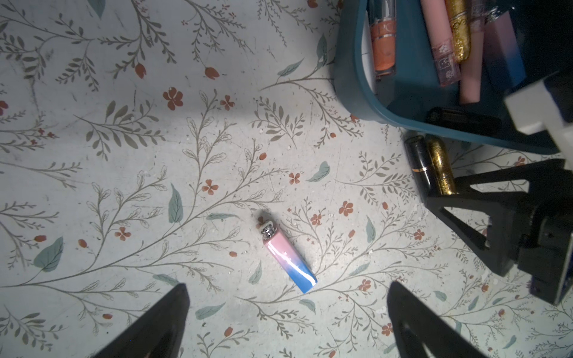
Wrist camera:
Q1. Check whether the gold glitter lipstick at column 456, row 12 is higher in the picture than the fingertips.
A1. yes

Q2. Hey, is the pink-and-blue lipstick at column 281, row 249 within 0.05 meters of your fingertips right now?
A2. no

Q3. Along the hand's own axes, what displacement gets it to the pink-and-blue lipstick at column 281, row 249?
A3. left by 0.2 inches, down by 2.2 inches, forward by 3.3 inches

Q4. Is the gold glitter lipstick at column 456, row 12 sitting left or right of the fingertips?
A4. right

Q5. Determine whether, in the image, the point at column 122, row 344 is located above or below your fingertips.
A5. below

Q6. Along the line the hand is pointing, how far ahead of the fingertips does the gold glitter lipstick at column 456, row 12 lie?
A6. 7.1 inches

